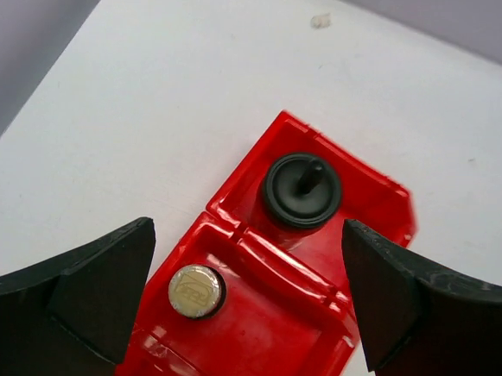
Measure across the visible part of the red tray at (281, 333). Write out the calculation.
Actual size ≈ 17.5 cm
Opposite edges: (181, 240), (354, 348)
Apparent size = √((354 − 181)² + (348 − 240)²) = 204 px
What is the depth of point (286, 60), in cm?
42.8
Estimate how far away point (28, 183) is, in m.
0.343
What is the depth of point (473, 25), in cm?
44.1
